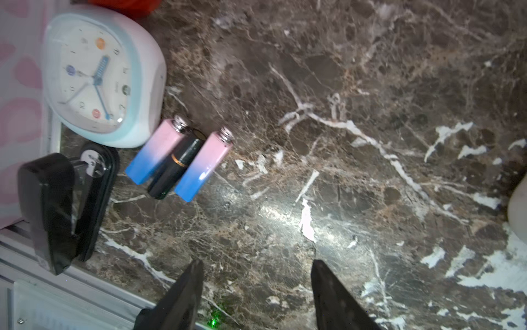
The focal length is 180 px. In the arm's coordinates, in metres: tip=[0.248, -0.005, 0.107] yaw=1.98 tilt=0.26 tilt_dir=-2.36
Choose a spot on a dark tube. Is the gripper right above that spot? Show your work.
Dark tube: pixel (176, 168)
Where the gripper would land: (267, 193)
Gap right in the image: about -0.086 m
Gap up in the image: about 0.028 m
Image right, in the arm's axes = (cos(yaw), sin(yaw)) = (cos(1.98), sin(1.98)) = (-0.398, 0.917)
Image up, in the arm's axes = (-sin(yaw), cos(yaw)) = (-0.917, -0.398)
Move = gap right * image right + gap up * image up = -0.086 * (-0.398, 0.917) + 0.028 * (-0.917, -0.398) = (0.009, -0.090) m
New position = tip + move = (0.248, -0.005) + (0.009, -0.090) = (0.257, -0.095) m
Length of the move = sqrt(0.009^2 + (-0.090)^2) = 0.090 m
Lined up (within 0.02 m)? 0.090 >= 0.02, so no
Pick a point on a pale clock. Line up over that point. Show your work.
Pale clock: pixel (97, 77)
Where the gripper would land: (267, 193)
Gap right in the image: about -0.138 m
Gap up in the image: about 0.101 m
Image right, in the arm's axes = (cos(yaw), sin(yaw)) = (cos(1.98), sin(1.98)) = (-0.398, 0.917)
Image up, in the arm's axes = (-sin(yaw), cos(yaw)) = (-0.917, -0.398)
Move = gap right * image right + gap up * image up = -0.138 * (-0.398, 0.917) + 0.101 * (-0.917, -0.398) = (-0.038, -0.167) m
New position = tip + move = (0.248, -0.005) + (-0.038, -0.167) = (0.210, -0.172) m
Length of the move = sqrt((-0.038)^2 + (-0.167)^2) = 0.171 m
Lined up already (within 0.02 m)? 0.171 >= 0.02, so no
